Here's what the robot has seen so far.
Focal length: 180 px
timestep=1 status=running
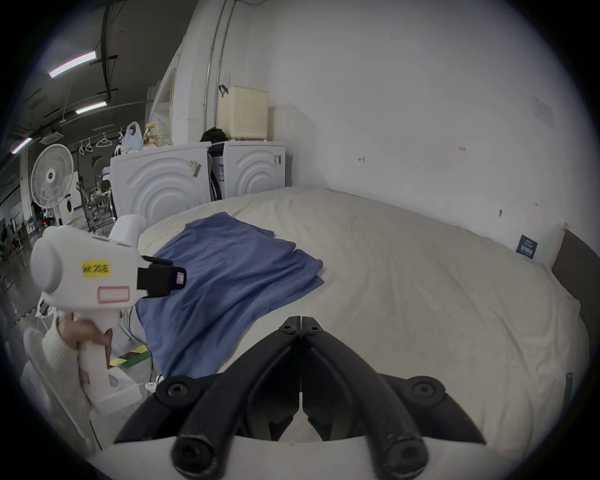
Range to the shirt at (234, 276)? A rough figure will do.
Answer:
Roughly 33 cm
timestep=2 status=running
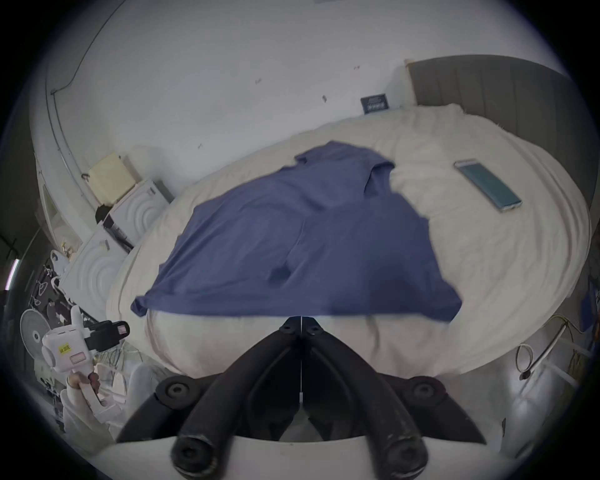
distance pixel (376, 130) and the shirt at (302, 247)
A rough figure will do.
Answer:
Roughly 54 cm
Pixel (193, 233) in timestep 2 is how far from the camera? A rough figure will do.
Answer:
Roughly 45 cm
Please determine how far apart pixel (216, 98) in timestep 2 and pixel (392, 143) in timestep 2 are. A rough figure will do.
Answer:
Roughly 119 cm
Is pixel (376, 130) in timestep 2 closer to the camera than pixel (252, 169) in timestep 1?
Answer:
Yep
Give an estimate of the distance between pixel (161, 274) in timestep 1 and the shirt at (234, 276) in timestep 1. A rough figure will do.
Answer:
Roughly 16 cm
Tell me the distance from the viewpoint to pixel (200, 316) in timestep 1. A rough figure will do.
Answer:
Roughly 25 cm
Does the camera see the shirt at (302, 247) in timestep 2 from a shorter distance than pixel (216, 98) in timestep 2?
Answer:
Yep
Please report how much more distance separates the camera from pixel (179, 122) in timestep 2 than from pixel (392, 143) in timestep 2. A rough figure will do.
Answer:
Roughly 58 cm
